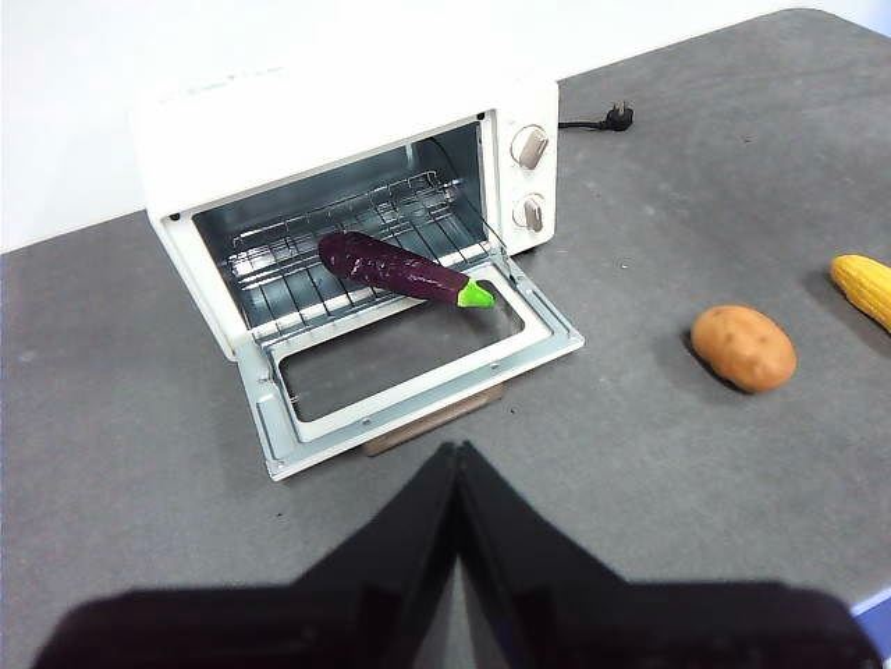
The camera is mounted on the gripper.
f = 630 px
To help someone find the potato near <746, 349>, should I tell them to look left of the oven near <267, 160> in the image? no
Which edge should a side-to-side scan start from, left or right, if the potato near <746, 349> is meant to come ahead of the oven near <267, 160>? right
